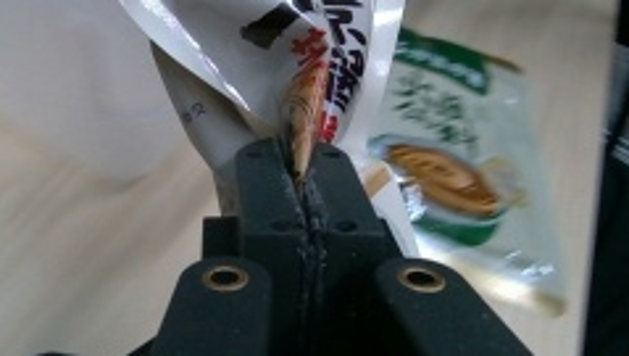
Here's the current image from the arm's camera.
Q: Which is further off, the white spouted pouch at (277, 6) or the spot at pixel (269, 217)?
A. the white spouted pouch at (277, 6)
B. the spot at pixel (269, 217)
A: A
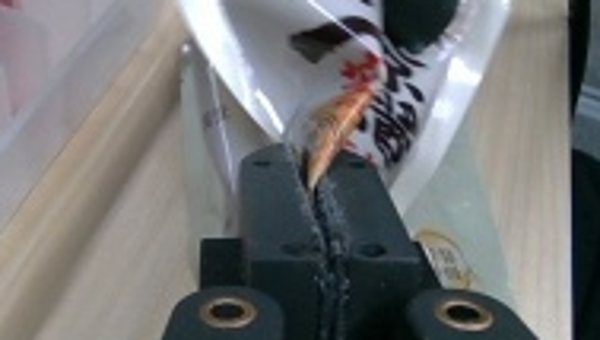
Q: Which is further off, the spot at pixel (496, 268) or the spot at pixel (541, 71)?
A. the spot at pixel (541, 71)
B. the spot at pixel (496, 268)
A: A
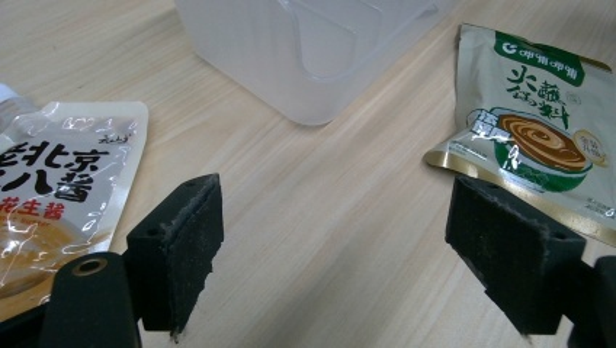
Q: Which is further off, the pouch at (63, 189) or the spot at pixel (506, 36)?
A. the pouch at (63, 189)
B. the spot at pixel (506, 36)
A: B
